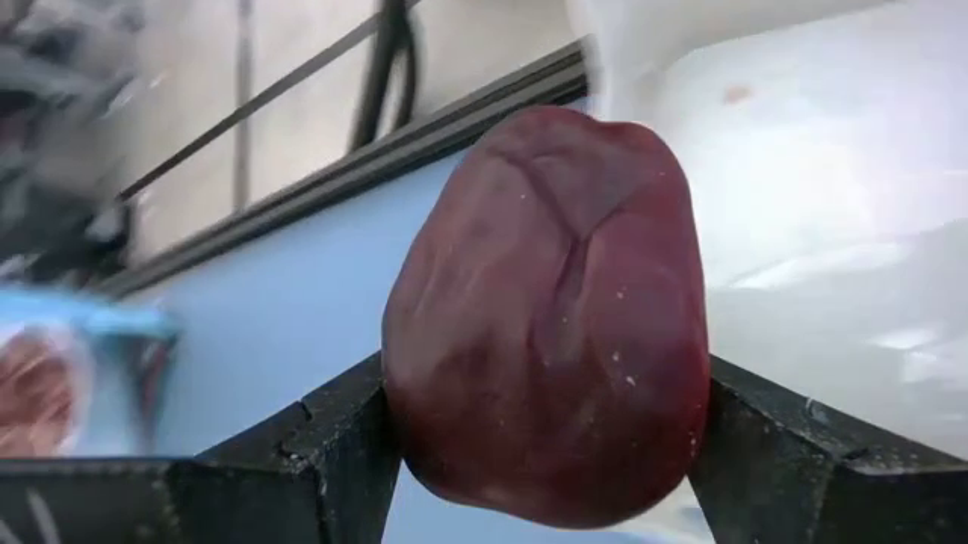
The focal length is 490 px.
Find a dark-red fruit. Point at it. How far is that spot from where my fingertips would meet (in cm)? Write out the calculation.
Where the fingertips would meet: at (532, 359), depth ≈ 10.9 cm
Dark-red fruit: at (552, 316), depth ≈ 7.3 cm
Forward = object depth - fingertip depth = 7.3 - 10.9 = -3.6 cm
Right of the fingertips ≈ 0.0 cm
Down from the fingertips ≈ -1.2 cm
Total distance = √(forward² + right² + down²) = √((-3.6)² + 0.0² + (-1.2)²) = 3.8 cm
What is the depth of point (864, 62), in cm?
17.6
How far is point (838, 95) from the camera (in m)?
0.18
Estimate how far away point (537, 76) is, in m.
0.25
